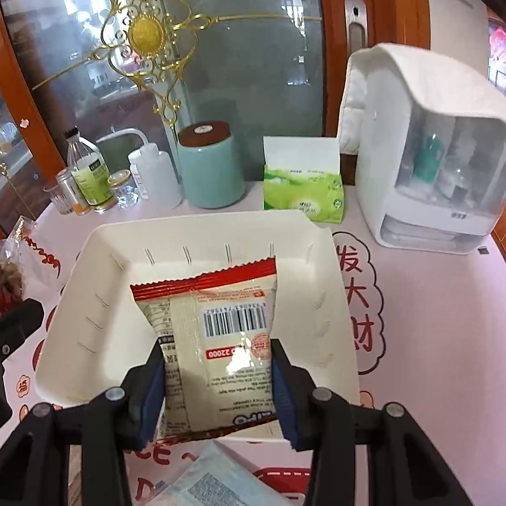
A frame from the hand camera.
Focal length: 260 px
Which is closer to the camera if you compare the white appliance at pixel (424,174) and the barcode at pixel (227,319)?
The barcode
